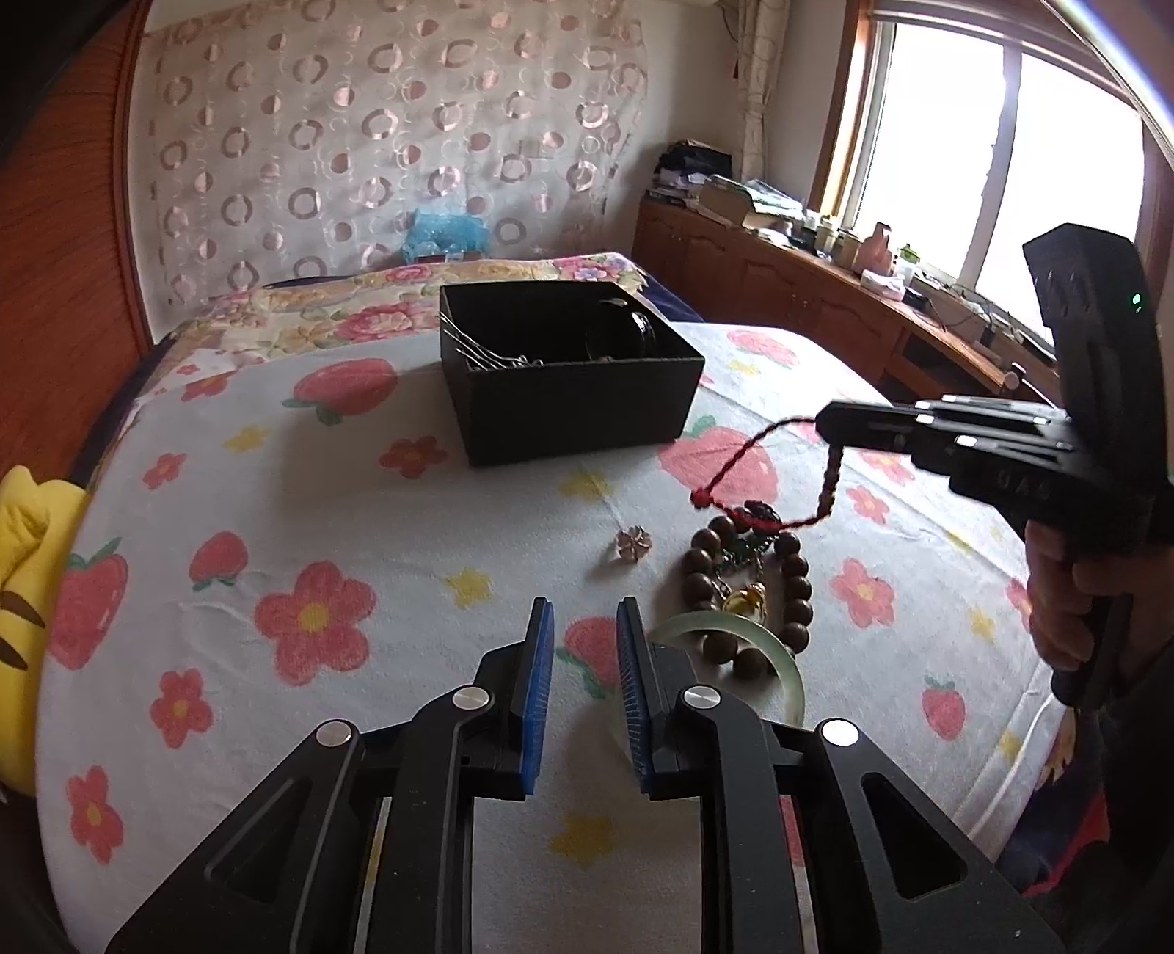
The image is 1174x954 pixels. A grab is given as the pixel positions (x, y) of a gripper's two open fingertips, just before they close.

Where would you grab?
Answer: [[627, 523], [638, 575]]

